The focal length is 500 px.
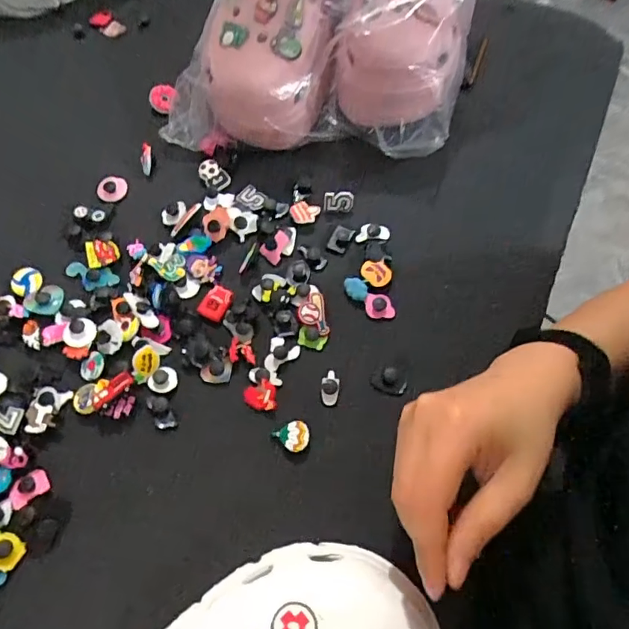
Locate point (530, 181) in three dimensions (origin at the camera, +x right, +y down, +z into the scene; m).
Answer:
(0.210, -0.129, 0.480)

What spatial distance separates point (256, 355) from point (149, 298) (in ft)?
0.33

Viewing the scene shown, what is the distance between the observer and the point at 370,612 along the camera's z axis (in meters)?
0.26

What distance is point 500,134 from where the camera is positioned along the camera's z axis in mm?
497

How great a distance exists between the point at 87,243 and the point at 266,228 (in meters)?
0.15

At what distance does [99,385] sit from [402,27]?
0.38 meters

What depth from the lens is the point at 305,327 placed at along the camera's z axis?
397mm

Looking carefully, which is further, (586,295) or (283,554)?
(586,295)

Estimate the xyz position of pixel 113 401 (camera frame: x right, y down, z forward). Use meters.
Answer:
(-0.149, 0.065, 0.369)

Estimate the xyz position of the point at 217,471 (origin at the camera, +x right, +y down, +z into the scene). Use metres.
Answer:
(-0.071, 0.114, 0.362)

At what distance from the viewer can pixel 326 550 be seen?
29.4 cm

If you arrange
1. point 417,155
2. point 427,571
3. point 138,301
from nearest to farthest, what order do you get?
point 427,571
point 138,301
point 417,155

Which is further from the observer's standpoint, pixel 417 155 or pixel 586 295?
pixel 586 295

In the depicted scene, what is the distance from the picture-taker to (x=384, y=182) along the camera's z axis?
0.46 metres

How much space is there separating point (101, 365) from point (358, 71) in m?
0.32

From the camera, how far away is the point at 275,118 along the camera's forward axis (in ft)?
1.37

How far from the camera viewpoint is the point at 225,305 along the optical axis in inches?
15.93

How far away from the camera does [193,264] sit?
41.6 cm

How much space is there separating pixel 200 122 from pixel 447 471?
38.9 centimetres

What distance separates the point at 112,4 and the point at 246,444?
1.775 ft

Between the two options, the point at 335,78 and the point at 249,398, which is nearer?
the point at 249,398

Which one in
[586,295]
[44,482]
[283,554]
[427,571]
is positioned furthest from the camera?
[586,295]

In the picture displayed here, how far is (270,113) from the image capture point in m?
0.41
